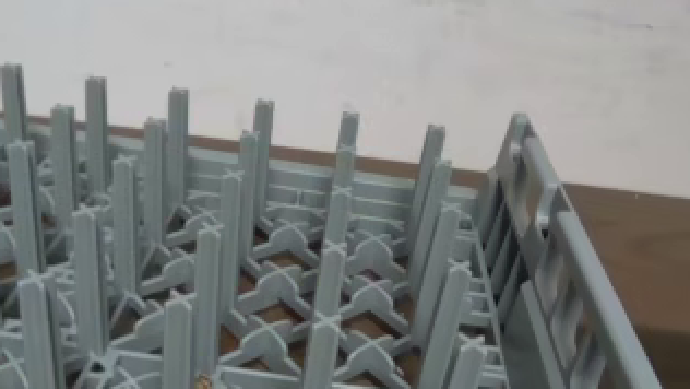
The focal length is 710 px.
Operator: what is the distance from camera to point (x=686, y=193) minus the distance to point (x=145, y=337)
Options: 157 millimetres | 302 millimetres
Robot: 302 millimetres
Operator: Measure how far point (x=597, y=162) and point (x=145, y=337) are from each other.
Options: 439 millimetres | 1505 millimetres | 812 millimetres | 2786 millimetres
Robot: 439 millimetres
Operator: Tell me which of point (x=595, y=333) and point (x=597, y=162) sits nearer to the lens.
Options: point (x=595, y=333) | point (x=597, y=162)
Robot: point (x=595, y=333)
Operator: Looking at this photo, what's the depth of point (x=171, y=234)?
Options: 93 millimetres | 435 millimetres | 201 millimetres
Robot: 435 millimetres
